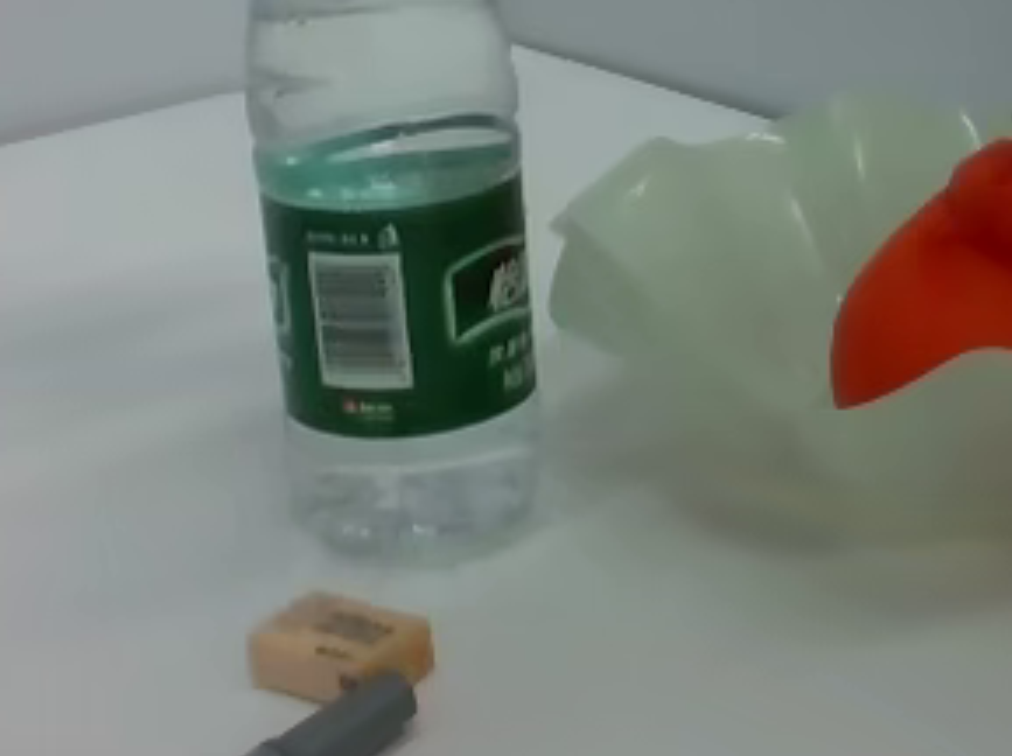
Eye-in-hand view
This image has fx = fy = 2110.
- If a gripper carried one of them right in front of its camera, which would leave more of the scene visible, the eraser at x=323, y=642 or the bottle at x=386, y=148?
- The eraser.
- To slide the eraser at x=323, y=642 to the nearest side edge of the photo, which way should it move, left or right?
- Left.
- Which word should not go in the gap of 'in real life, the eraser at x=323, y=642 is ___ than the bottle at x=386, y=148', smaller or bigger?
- Bigger.
